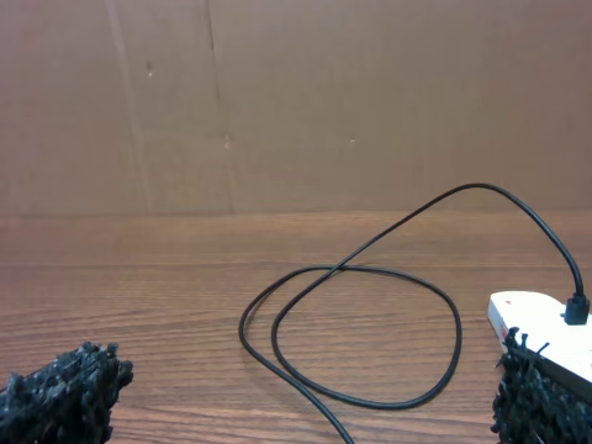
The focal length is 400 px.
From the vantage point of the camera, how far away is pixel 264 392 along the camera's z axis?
32.4 cm

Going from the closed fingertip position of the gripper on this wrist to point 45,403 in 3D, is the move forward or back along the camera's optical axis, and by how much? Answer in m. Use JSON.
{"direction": "back", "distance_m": 0.024}

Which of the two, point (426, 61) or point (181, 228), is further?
point (181, 228)

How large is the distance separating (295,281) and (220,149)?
0.267 m

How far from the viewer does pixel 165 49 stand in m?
0.574

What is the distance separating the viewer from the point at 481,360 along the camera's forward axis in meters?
0.334

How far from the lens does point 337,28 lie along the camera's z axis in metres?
0.534

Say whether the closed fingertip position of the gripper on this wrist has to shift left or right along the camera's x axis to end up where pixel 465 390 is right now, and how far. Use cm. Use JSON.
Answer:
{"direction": "right", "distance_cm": 13.0}

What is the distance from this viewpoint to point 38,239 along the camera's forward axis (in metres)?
0.625

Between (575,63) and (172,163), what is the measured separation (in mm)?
596

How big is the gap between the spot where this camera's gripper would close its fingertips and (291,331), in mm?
301

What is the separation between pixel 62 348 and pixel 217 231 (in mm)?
263

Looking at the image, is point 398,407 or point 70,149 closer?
point 398,407

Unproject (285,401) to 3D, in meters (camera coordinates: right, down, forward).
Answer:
(-0.008, 0.141, 0.314)

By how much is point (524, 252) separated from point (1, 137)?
798 millimetres

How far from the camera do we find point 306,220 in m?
0.619

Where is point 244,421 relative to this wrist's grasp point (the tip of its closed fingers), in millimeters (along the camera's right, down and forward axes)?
(-42, 114, 205)

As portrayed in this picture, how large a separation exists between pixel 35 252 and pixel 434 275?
550mm

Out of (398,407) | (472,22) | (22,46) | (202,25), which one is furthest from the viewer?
(22,46)

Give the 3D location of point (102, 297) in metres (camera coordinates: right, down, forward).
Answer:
(-0.220, 0.087, 0.465)

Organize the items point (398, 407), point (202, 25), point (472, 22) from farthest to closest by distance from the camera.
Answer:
point (202, 25) > point (472, 22) > point (398, 407)

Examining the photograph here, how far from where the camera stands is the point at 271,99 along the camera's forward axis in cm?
58.4

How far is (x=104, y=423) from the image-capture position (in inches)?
3.59

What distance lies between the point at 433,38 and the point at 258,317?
0.423m

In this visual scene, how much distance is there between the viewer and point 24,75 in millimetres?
613

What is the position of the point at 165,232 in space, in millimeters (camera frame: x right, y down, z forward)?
(-196, 16, 614)

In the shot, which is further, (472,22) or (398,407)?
(472,22)
